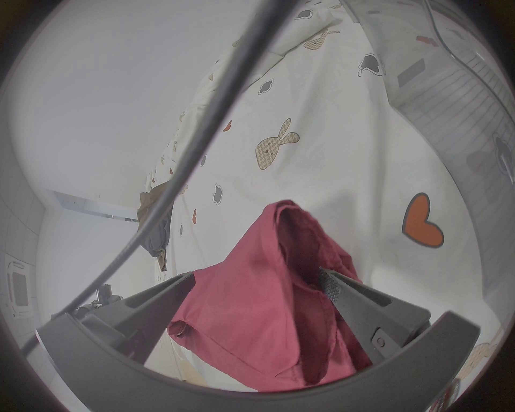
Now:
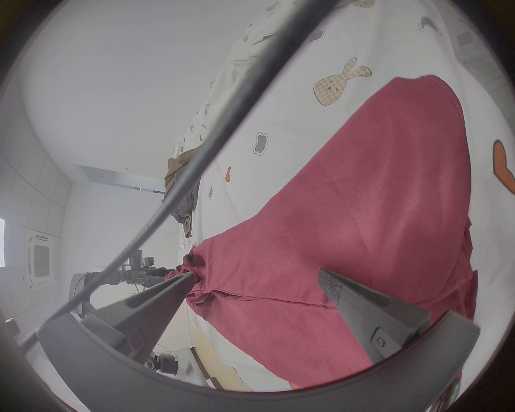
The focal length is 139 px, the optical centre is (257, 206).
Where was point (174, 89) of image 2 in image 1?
[146, 122]
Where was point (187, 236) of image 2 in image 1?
[163, 269]
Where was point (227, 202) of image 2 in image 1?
[194, 243]
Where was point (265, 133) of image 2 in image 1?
[220, 186]
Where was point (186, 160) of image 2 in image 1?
[156, 196]
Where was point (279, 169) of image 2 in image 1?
[230, 221]
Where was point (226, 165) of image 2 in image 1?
[192, 207]
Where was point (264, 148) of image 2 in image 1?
[220, 199]
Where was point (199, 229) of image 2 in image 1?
[173, 264]
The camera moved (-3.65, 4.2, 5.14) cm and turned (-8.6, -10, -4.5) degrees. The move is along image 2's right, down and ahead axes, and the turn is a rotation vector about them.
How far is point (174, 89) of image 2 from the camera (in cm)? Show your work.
Same point in image 1: (146, 122)
Lens distortion: too large to triangulate
Depth by eye ≈ 72.1 cm
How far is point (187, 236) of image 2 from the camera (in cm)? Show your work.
Same point in image 1: (163, 269)
Lens distortion: too large to triangulate
Depth by eye ≈ 67.2 cm
